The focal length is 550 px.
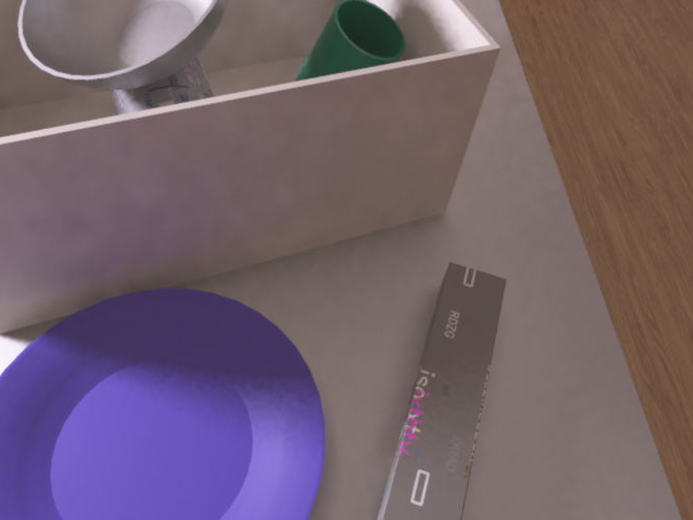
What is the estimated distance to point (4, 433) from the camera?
35.2 centimetres

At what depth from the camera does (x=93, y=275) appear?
39.6 centimetres

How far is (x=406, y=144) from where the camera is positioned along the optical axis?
0.41 metres

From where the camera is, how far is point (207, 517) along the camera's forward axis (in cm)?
34.3

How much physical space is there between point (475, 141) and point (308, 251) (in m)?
0.22

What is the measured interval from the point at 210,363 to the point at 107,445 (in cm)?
8.4

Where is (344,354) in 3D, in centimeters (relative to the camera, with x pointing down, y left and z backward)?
(7.2, 0.1, -41.8)

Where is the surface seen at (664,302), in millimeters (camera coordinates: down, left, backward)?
(95, -709, -1235)

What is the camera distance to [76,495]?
345 mm

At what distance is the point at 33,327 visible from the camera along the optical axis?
41.3 cm

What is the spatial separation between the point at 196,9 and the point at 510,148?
0.33m

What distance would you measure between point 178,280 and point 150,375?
0.08 m

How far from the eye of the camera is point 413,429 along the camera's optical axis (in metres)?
0.35

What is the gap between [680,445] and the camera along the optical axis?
3.444ft

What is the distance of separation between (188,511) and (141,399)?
0.274 ft

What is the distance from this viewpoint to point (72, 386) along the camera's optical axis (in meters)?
0.38

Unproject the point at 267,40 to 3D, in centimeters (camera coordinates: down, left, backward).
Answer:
(-23.5, 8.5, -59.0)
